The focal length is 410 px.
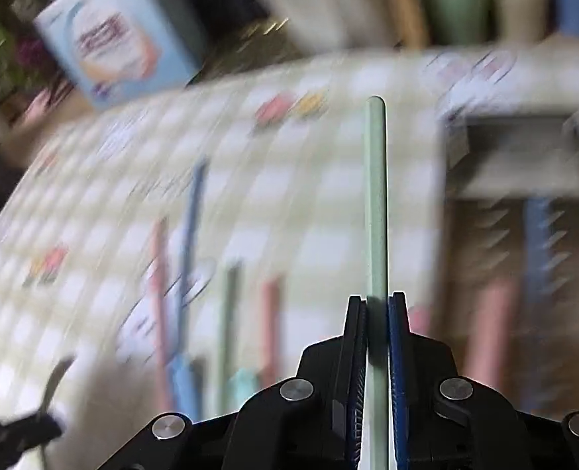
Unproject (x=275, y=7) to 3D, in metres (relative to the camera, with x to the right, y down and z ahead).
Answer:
(-0.025, -0.251, 0.408)

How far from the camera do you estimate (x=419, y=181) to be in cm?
28.1

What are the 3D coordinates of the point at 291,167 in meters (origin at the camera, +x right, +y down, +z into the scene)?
(0.001, -0.056, 0.343)

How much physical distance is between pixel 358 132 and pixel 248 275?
151mm

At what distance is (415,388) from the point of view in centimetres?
7.7

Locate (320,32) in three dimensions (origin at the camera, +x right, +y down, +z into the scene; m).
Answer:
(0.026, -0.220, 0.408)

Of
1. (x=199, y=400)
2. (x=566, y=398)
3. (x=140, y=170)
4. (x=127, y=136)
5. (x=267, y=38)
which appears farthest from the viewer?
(x=267, y=38)

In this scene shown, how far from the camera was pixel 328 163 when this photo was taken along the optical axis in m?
0.329

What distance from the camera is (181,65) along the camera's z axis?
0.593m

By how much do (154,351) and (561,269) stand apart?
28.3 cm

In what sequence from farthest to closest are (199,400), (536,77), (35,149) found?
1. (35,149)
2. (536,77)
3. (199,400)

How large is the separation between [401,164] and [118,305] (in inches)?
10.39

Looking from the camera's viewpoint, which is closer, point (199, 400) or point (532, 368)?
point (532, 368)

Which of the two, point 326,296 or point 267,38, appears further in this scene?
point 267,38

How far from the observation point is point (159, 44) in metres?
0.567

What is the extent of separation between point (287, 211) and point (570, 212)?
20.4 centimetres

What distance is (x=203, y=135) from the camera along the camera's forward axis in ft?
1.428

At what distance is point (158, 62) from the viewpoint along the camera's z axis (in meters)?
0.597

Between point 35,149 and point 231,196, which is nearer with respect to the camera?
point 231,196

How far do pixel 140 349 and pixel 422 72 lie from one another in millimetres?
338

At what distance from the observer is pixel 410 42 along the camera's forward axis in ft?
1.177

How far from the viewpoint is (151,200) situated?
402mm

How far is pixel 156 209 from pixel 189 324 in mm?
145
